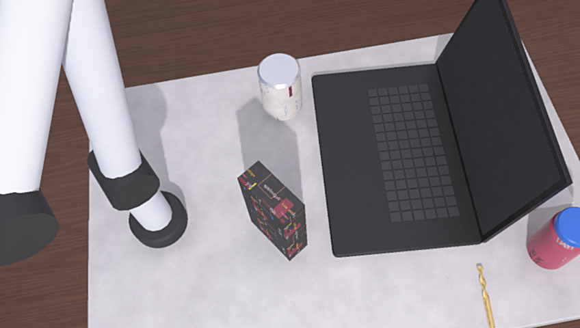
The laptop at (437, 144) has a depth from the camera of 915 mm.
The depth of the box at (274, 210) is 704 mm.
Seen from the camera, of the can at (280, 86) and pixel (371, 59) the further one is pixel (371, 59).
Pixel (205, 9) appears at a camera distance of 1942 mm.
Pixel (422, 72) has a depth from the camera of 988 mm.
